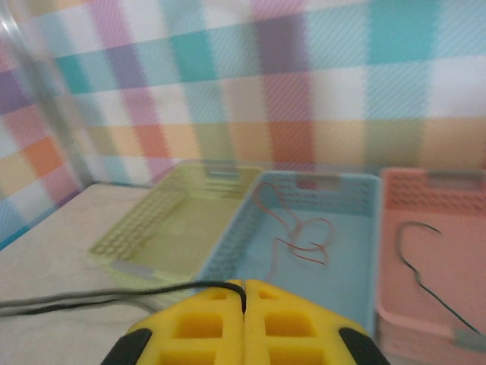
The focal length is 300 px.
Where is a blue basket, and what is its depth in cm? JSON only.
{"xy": [346, 199], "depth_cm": 52.5}
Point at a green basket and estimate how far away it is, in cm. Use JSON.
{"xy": [159, 246], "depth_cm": 56.8}
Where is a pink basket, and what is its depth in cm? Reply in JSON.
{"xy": [415, 327], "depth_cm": 28.0}
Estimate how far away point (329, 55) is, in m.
0.468
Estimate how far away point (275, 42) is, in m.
0.491
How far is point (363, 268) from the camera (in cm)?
43.3
